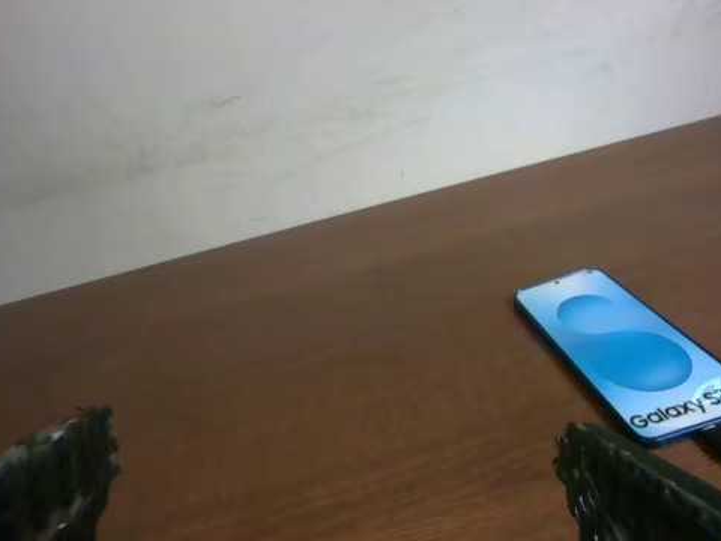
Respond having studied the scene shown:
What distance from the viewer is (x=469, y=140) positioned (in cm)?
61.2

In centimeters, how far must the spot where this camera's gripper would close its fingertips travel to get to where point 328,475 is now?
22.2

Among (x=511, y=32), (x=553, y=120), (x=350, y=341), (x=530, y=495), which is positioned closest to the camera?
(x=530, y=495)

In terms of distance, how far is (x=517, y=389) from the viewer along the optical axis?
12.75 inches

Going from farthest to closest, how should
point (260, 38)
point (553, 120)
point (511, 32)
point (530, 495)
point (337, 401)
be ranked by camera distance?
point (553, 120) > point (511, 32) > point (260, 38) > point (337, 401) > point (530, 495)

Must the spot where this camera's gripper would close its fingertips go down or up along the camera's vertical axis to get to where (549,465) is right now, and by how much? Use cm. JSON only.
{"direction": "down", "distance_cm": 7.5}

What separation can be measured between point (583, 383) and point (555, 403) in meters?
0.024

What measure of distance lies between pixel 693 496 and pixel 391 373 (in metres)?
0.299

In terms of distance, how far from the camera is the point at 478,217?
1.800 feet

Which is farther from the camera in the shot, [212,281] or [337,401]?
[212,281]

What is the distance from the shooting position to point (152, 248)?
61.3cm

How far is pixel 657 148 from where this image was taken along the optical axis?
0.604 meters

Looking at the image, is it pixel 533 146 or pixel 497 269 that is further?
pixel 533 146

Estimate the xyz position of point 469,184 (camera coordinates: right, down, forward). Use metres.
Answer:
(0.139, -0.111, 0.632)

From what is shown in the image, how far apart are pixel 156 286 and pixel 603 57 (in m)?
0.598

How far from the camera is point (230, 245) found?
0.623 m

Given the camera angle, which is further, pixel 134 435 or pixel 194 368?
pixel 194 368

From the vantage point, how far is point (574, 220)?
0.497 metres

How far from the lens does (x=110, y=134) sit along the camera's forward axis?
544 millimetres

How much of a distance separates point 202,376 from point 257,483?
131mm

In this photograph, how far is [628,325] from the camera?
0.340 metres

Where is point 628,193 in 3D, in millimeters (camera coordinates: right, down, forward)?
(284, -82, 523)

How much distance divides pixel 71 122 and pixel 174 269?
20.0 cm

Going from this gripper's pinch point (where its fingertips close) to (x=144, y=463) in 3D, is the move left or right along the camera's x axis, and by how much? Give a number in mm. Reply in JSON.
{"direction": "left", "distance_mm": 147}

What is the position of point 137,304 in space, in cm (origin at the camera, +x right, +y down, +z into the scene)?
(-25.2, 3.8, 54.2)

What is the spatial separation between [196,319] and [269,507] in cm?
24.7

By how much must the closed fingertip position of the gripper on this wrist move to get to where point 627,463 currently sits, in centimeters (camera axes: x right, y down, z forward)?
(4.7, -0.2, -1.5)
